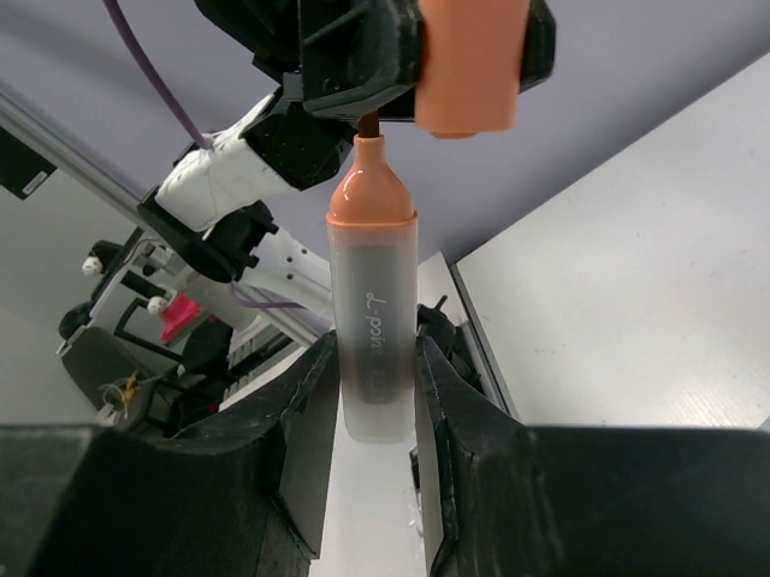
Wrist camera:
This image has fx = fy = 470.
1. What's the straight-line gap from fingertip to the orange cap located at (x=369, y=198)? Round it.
5 cm
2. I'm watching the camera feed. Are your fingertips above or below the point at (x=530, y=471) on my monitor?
above
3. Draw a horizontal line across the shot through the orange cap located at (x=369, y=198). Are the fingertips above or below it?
below
